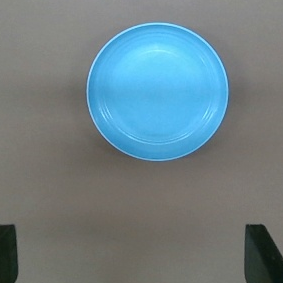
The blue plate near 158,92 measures 19.9 cm across.
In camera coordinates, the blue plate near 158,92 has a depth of 56.3 cm.
